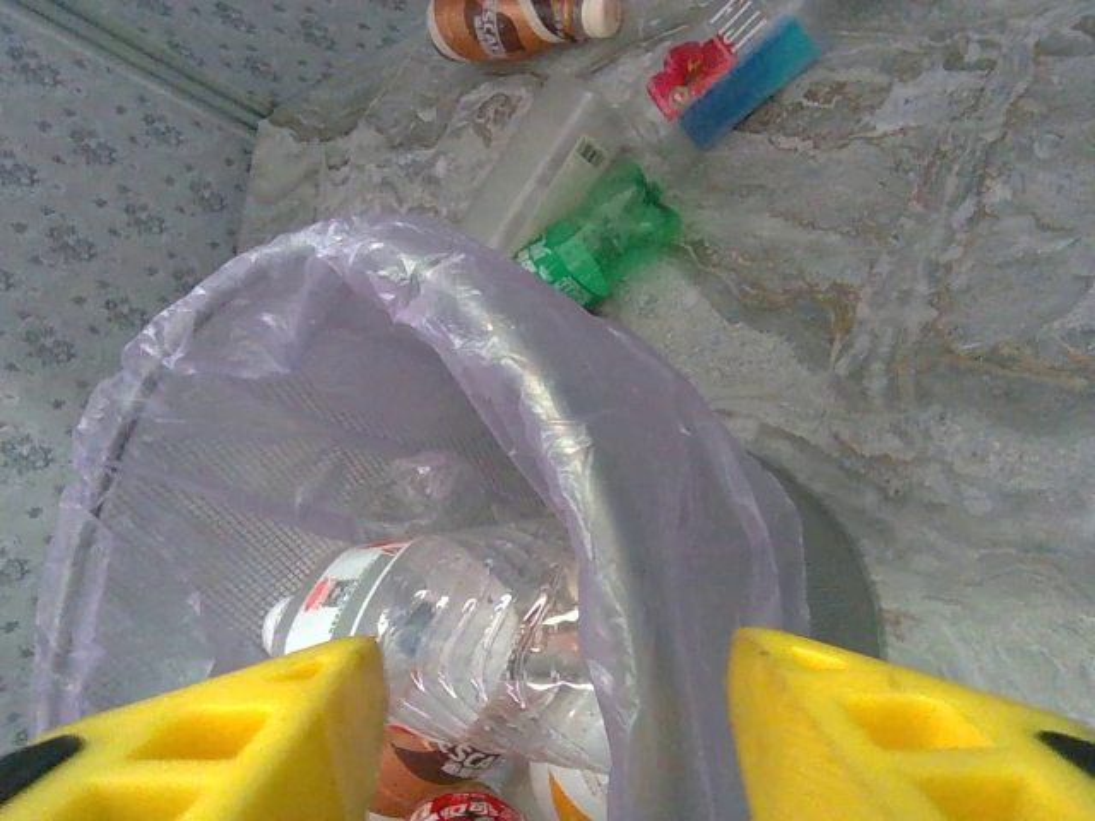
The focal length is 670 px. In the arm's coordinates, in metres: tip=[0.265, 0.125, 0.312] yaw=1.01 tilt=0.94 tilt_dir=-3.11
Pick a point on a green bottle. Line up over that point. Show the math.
Green bottle: pixel (584, 255)
Going straight down, the gripper lands at: (622, 656)
Error right in the image ~ -0.150 m
Error up in the image ~ 0.224 m
Image right, in the arm's axes = (cos(yaw), sin(yaw)) = (cos(1.01), sin(1.01)) = (0.532, 0.847)
Image up, in the arm's axes = (-sin(yaw), cos(yaw)) = (-0.847, 0.532)
Move = error right * image right + error up * image up = -0.150 * (0.532, 0.847) + 0.224 * (-0.847, 0.532) = (-0.270, -0.008) m
Goal = tip + move = (0.265, 0.125) + (-0.270, -0.008) = (-0.005, 0.117) m
Length of the move = sqrt((-0.270)**2 + (-0.008)**2) = 0.270 m
Lined up already (within 0.02 m)? 0.270 >= 0.02, so no
